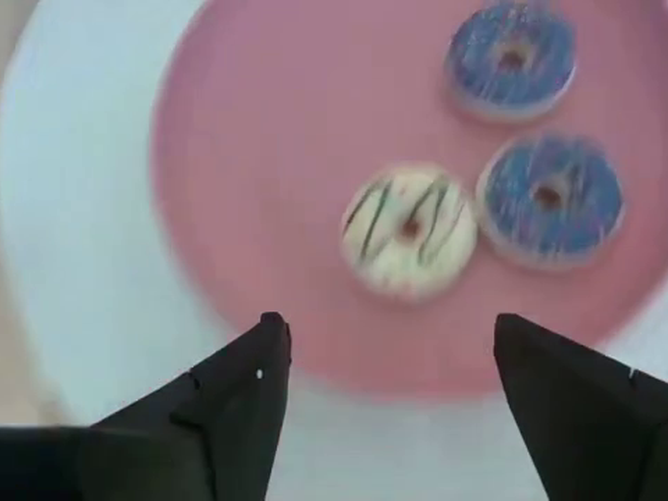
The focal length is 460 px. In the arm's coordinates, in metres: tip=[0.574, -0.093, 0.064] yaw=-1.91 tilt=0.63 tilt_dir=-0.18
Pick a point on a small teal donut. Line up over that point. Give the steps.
Small teal donut: pixel (549, 188)
Going straight down, the gripper lands at: (397, 345)
Gap right in the picture: about 0.051 m
Gap up in the picture: about 0.051 m
Picture right, in the arm's axes = (cos(yaw), sin(yaw)) = (cos(-1.91), sin(-1.91)) = (-0.333, -0.943)
Picture up, in the arm's axes = (-sin(yaw), cos(yaw)) = (0.943, -0.333)
Move = gap right * picture right + gap up * picture up = 0.051 * (-0.333, -0.943) + 0.051 * (0.943, -0.333) = (0.031, -0.065) m
Target = tip + move = (0.574, -0.093) + (0.031, -0.065) = (0.605, -0.158) m
Distance to move = sqrt(0.031^2 + (-0.065)^2) = 0.072 m
Lined up before moving (within 0.02 m)? 0.072 >= 0.02, so no
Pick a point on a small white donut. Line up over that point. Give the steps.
Small white donut: pixel (409, 217)
Going straight down, the gripper lands at: (397, 345)
Gap right in the picture: about 0.005 m
Gap up in the picture: about 0.042 m
Picture right, in the arm's axes = (cos(yaw), sin(yaw)) = (cos(-1.91), sin(-1.91)) = (-0.333, -0.943)
Picture up, in the arm's axes = (-sin(yaw), cos(yaw)) = (0.943, -0.333)
Move = gap right * picture right + gap up * picture up = 0.005 * (-0.333, -0.943) + 0.042 * (0.943, -0.333) = (0.038, -0.019) m
Target = tip + move = (0.574, -0.093) + (0.038, -0.019) = (0.612, -0.112) m
Distance to move = sqrt(0.038^2 + (-0.019)^2) = 0.042 m
Lined up before moving (within 0.02 m)? 0.042 >= 0.02, so no
